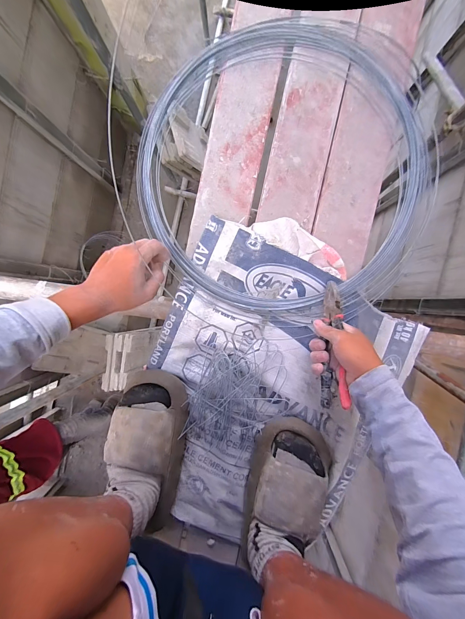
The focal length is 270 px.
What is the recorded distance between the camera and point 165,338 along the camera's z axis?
1.577ft

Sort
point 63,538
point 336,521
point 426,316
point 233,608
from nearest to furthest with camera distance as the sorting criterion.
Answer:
point 63,538, point 233,608, point 426,316, point 336,521

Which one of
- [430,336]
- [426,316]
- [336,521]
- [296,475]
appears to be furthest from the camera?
[336,521]

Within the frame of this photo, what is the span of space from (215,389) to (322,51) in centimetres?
61.4

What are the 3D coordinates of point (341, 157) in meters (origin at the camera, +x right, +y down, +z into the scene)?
(0.193, -0.270, 0.474)

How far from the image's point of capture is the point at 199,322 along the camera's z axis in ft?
1.561

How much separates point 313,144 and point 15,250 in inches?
63.19

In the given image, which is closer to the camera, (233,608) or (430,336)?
(233,608)

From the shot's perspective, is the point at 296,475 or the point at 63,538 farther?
the point at 296,475

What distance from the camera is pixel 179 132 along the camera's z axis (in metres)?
1.601

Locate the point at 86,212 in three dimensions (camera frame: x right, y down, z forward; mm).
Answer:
(-991, -662, 1821)

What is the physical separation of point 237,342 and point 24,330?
301 mm

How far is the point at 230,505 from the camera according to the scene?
1.594 ft

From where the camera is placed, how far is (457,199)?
125.4cm

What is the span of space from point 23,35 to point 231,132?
4.803ft

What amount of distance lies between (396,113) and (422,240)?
1.198 meters

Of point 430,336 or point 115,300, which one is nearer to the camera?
point 115,300

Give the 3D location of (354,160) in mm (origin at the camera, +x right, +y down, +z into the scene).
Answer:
(217, -266, 478)

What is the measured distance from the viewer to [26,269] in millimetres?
1508

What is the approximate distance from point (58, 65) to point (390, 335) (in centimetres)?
197.4

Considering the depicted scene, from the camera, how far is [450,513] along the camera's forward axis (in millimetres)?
278

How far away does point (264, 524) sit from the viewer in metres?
0.419

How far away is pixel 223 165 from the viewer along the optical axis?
0.478m
